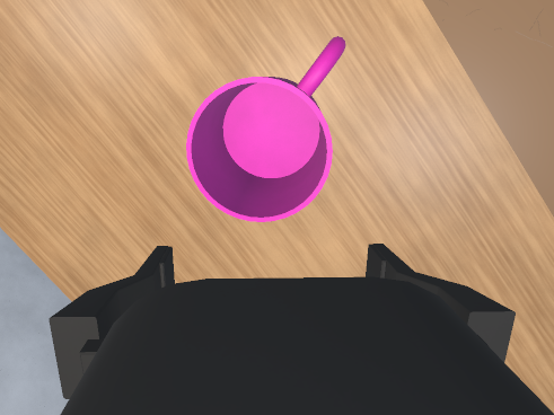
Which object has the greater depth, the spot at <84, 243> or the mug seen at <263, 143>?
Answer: The spot at <84, 243>
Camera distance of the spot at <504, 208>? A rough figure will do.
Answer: 29 cm
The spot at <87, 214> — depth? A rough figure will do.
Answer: 32 cm
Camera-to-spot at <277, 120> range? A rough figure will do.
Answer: 27 cm
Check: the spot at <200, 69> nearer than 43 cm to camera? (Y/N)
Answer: Y
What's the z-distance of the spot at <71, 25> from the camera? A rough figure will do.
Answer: 26 cm
